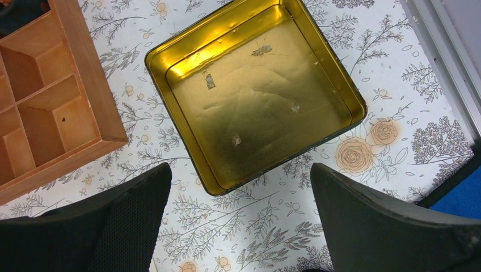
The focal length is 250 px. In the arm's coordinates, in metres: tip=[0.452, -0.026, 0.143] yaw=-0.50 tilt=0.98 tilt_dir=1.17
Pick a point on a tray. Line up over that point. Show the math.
Tray: pixel (62, 127)
Going straight down, the gripper lands at: (261, 166)
Offset right in the image ≈ -0.262 m
Offset up in the image ≈ 0.053 m
Image right, in the arm's axes = (cos(yaw), sin(yaw)) = (cos(-0.50), sin(-0.50)) = (0.878, -0.479)
Image up, in the arm's axes = (-sin(yaw), cos(yaw)) = (0.479, 0.878)
Move = offset right × image right + offset up × image up = -0.262 × (0.878, -0.479) + 0.053 × (0.479, 0.878) = (-0.205, 0.172) m
Target = tip + move = (0.452, -0.026) + (-0.205, 0.172) = (0.247, 0.146) m
Distance to move = √((-0.205)² + 0.172²) = 0.268 m
Lined up before moving (within 0.02 m)? 0.268 ≥ 0.02, so no
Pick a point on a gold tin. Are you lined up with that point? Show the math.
Gold tin: pixel (261, 96)
Going straight down, the gripper lands at: (261, 166)
Offset right in the image ≈ 0.002 m
Offset up in the image ≈ 0.081 m
Image right, in the arm's axes = (cos(yaw), sin(yaw)) = (cos(-0.50), sin(-0.50)) = (0.878, -0.479)
Image up, in the arm's axes = (-sin(yaw), cos(yaw)) = (0.479, 0.878)
Move = offset right × image right + offset up × image up = 0.002 × (0.878, -0.479) + 0.081 × (0.479, 0.878) = (0.041, 0.070) m
Target = tip + move = (0.452, -0.026) + (0.041, 0.070) = (0.493, 0.044) m
Distance to move = √(0.041² + 0.070²) = 0.081 m
Lined up (within 0.02 m)? 0.081 ≥ 0.02, so no
